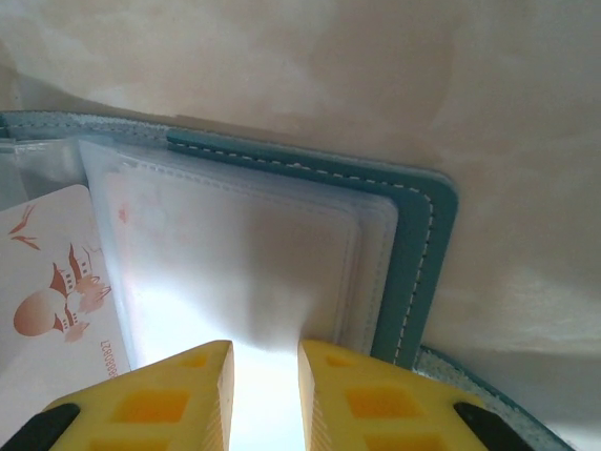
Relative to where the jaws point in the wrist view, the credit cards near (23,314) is 1.3cm up.
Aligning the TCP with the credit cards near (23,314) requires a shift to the left.
